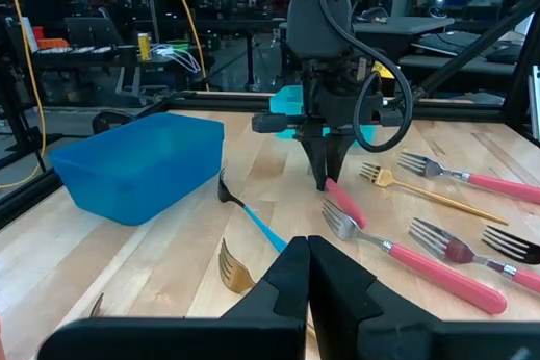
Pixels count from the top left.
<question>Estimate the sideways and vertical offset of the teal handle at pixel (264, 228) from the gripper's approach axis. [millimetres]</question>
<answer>In the gripper's frame, pointing the fingers straight at the teal handle at pixel (264, 228) calls for a shift of 20 mm left and 105 mm down.</answer>
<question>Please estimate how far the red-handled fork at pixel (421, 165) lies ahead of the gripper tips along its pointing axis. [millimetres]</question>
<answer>In the pointing direction, the distance still to close between the jaws and the red-handled fork at pixel (421, 165) is 369 mm.</answer>
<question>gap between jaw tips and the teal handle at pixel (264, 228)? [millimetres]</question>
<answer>Right now, the teal handle at pixel (264, 228) is 252 mm from the gripper tips.</answer>
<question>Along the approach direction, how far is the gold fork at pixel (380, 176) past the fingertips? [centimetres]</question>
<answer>The along-axis distance from the fingertips to the gold fork at pixel (380, 176) works out to 33.3 cm.</answer>
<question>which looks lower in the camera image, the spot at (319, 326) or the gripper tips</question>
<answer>In the camera image, the spot at (319, 326) appears lower than the gripper tips.</answer>
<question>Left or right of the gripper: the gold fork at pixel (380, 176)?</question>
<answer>To reach the gold fork at pixel (380, 176), the hand has to go right.</answer>
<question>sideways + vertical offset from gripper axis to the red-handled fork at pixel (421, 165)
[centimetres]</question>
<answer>The alignment correction needed for the red-handled fork at pixel (421, 165) in the gripper frame is 20.1 cm right and 7.5 cm down.</answer>
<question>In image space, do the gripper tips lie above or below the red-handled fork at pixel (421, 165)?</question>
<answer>The gripper tips appear below the red-handled fork at pixel (421, 165) in the 2D image.</answer>
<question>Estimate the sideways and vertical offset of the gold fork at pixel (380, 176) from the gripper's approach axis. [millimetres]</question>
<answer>Aligning the claw with the gold fork at pixel (380, 176) in the tool frame takes 131 mm right and 80 mm down.</answer>
